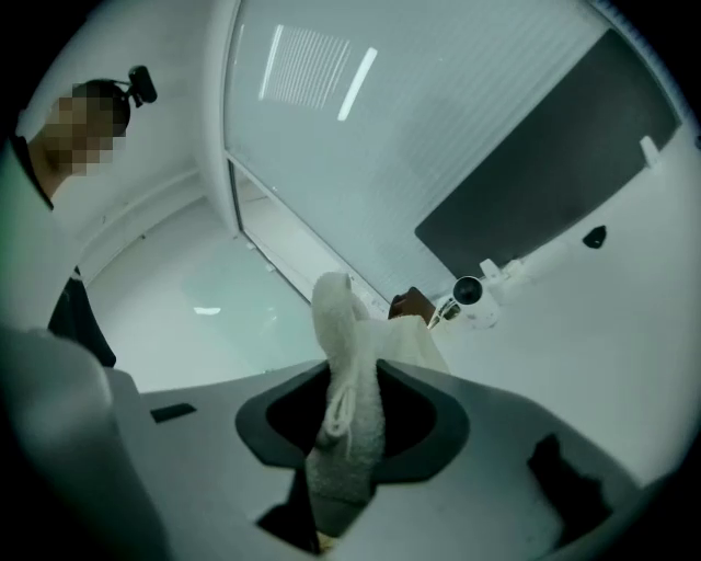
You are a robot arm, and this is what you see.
Q: Say which is more distant from the camera: pixel <266, 276> or pixel <454, 393>.
(A) pixel <454, 393> (B) pixel <266, 276>
A: B
Q: Which is farther out, pixel <236, 355> or pixel <482, 377>?
(A) pixel <482, 377> (B) pixel <236, 355>
A: B
Q: Tell me the distance from the viewpoint to pixel <379, 427>.
(A) 3.7 centimetres (B) 7.9 centimetres
A: B
Q: Using depth, how far is pixel <345, 141> from pixel <266, 276>?
(A) 325.7 centimetres (B) 34.6 centimetres (C) 154.2 centimetres (D) 73.0 centimetres
A: C
Q: Can you tell how far pixel <345, 141> is from the camera?
(A) 145.0 centimetres (B) 45.3 centimetres (C) 81.1 centimetres
A: B
Q: Pixel <449, 307> — depth?
(A) 10.6 centimetres (B) 44.5 centimetres (C) 5.2 centimetres (D) 21.7 centimetres
A: B
